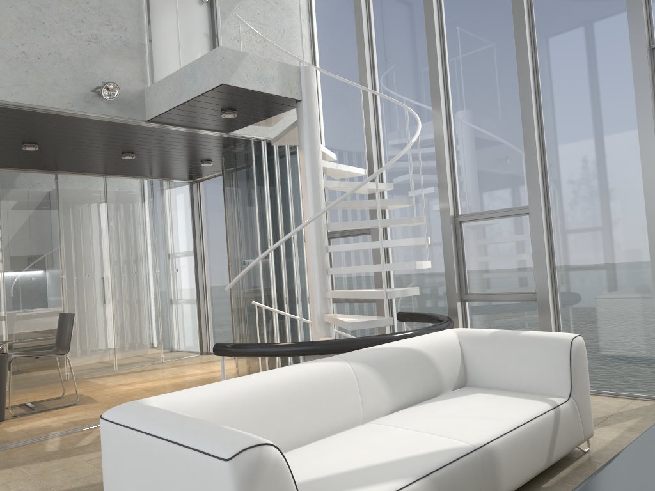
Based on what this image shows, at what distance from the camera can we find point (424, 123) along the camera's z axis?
19.1ft

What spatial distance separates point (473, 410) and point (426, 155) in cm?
334

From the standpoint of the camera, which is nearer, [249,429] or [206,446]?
[206,446]

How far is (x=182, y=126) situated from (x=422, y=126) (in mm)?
2424

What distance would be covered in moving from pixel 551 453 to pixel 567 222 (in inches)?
95.4

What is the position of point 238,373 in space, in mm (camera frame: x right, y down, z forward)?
(-1032, 1494, 6610)

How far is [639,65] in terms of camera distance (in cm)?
430

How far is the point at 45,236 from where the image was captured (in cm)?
721

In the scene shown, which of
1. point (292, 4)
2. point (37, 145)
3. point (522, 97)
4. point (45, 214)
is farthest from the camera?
point (45, 214)

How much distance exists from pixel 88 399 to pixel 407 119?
4352mm

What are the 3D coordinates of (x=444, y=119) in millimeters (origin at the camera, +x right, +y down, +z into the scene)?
(1154, -1236, 5577)

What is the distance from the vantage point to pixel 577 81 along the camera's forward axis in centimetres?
474

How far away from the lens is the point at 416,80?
5892mm

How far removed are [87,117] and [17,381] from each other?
12.2ft

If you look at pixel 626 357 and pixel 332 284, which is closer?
pixel 626 357

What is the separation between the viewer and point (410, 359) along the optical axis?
3359 millimetres

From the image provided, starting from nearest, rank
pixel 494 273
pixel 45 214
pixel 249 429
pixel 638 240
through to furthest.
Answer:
pixel 249 429 < pixel 638 240 < pixel 494 273 < pixel 45 214

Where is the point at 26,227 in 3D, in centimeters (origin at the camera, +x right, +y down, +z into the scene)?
(-376, -22, 708)

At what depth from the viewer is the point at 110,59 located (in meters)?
5.12

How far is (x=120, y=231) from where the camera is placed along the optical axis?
26.1 feet

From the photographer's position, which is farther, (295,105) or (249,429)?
(295,105)

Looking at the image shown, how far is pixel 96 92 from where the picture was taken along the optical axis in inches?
196

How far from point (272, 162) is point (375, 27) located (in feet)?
6.14
